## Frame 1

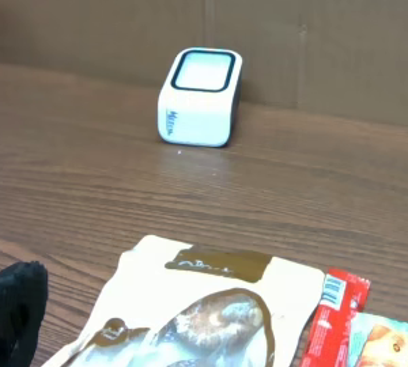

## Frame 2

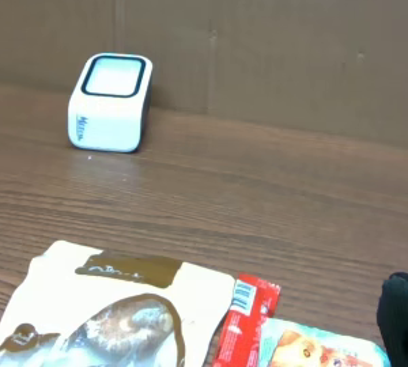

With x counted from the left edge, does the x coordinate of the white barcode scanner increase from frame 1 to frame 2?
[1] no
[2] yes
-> 1
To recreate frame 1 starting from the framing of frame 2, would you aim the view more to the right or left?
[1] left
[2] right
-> 1
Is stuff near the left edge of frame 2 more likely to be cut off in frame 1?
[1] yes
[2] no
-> 2
